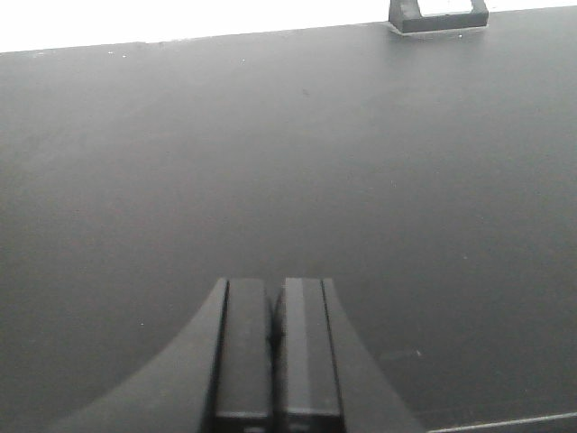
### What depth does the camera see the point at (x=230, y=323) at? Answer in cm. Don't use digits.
ten centimetres

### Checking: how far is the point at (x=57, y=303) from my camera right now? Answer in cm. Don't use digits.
thirty centimetres

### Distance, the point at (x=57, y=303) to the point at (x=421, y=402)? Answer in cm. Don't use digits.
twenty-four centimetres

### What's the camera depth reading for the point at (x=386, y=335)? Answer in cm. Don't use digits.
twenty-six centimetres

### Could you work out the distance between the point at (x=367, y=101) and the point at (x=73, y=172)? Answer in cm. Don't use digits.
thirty-four centimetres

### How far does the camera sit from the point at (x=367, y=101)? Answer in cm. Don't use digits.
fifty-four centimetres

